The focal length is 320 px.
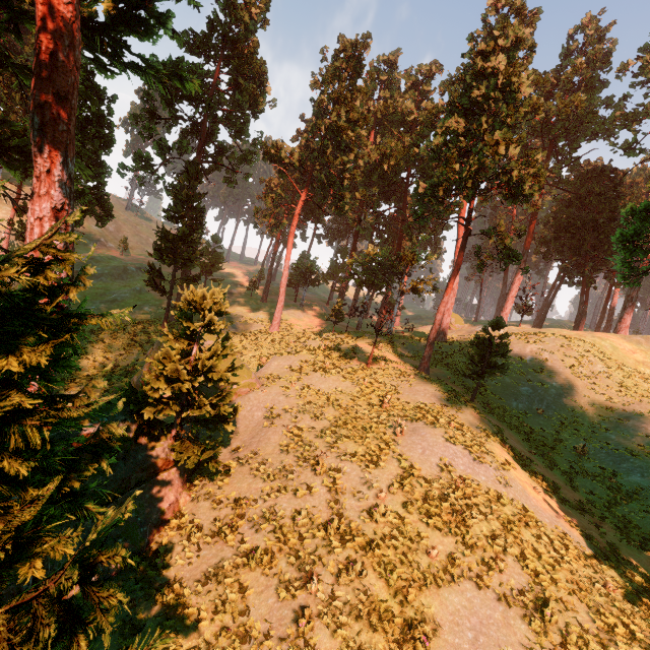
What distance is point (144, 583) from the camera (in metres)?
10.0

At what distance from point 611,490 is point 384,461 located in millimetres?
14151

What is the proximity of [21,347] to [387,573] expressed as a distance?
11.0 m

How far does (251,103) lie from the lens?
110ft

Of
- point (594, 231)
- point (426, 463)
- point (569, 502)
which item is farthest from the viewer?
point (594, 231)

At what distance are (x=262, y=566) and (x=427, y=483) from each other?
6721mm

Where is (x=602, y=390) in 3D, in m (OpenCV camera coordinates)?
(21.91, 5.17, 25.64)

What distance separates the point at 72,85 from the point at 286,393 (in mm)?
15665

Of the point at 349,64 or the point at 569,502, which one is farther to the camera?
the point at 349,64

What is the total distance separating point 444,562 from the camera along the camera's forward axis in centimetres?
1046

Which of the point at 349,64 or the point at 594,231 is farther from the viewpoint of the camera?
the point at 594,231

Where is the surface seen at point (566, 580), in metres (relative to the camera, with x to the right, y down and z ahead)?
(8.04, 8.51, 10.83)

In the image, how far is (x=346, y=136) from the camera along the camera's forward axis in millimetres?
31531

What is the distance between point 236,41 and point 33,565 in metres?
42.3

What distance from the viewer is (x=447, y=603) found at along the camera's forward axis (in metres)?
9.51

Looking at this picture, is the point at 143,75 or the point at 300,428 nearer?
the point at 300,428

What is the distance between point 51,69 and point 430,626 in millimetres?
20134

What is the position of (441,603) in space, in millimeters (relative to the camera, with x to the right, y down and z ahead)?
(3394, 8136, 9484)

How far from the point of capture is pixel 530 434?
2203 centimetres

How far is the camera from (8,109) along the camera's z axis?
131ft

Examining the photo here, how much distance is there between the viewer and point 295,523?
11352mm

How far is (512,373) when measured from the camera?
90.4 ft

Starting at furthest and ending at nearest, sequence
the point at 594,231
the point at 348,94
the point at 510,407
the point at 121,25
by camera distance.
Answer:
the point at 594,231 > the point at 348,94 > the point at 510,407 > the point at 121,25
